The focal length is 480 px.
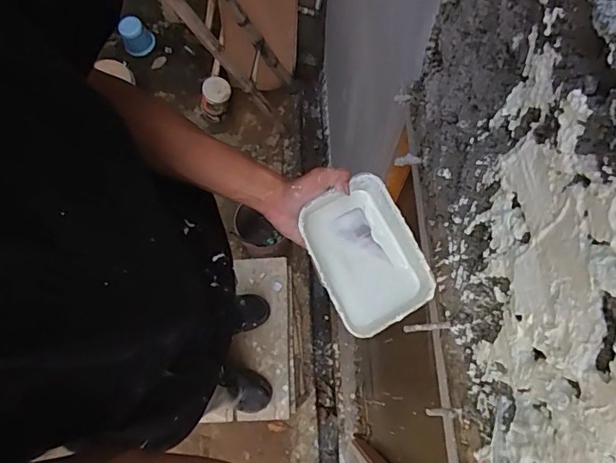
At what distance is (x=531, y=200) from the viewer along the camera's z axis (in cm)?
46.9

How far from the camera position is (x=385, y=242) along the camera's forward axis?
0.611 m

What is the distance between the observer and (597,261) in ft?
1.190

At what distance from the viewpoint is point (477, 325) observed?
2.029 ft

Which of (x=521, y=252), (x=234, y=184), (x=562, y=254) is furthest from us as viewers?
(x=234, y=184)

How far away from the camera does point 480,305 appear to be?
1.996ft

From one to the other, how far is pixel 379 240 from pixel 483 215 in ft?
0.424

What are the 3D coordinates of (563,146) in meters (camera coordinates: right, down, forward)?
(0.209, -0.069, 0.392)

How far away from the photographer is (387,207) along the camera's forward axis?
1.959 feet

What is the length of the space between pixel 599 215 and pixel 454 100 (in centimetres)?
34.1

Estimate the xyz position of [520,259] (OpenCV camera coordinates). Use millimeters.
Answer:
(218, 28, 489)

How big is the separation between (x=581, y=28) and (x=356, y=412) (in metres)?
2.645

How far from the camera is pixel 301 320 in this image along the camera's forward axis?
9.530ft

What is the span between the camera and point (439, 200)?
726mm

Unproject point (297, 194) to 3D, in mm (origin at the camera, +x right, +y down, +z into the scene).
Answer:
(-13, -45, 573)

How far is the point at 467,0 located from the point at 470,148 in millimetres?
184

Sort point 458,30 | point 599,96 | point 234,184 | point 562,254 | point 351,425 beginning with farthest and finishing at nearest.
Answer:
point 351,425 > point 458,30 > point 234,184 > point 562,254 > point 599,96

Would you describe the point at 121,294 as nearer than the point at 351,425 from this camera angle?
Yes

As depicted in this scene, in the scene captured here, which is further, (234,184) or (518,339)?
(234,184)

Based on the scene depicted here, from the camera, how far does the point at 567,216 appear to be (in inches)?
16.12

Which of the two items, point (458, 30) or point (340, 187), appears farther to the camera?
point (458, 30)

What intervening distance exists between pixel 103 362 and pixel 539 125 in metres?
0.429

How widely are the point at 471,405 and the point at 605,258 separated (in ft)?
1.107
